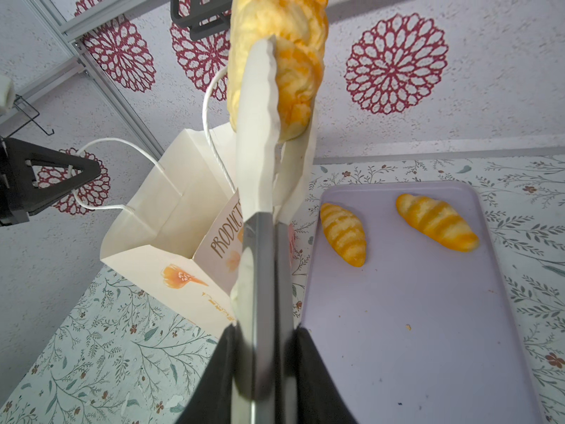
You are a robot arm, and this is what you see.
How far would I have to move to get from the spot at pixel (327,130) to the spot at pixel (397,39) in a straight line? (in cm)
~21.3 cm.
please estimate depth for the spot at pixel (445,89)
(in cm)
~45.7 cm.
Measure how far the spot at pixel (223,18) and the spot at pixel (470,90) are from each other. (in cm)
~44.8 cm.
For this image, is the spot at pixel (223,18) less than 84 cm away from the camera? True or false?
True.
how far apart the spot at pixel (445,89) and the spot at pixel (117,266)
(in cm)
~58.3 cm.
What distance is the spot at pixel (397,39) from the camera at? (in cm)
~41.7 cm.
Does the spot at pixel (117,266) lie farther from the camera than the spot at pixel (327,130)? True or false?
False.
